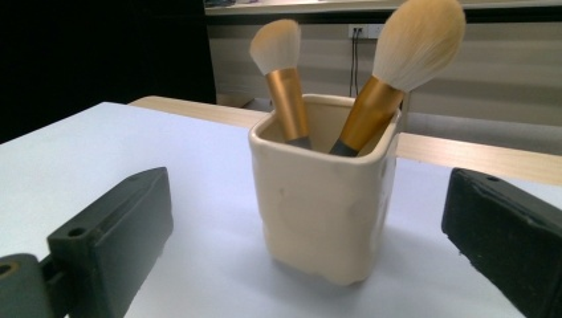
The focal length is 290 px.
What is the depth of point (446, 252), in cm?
21.8
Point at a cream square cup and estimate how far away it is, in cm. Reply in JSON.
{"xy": [322, 191], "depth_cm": 15.7}
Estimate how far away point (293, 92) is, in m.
0.188
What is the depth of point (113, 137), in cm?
44.0
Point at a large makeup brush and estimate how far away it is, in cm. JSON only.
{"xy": [420, 39], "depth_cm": 14.8}
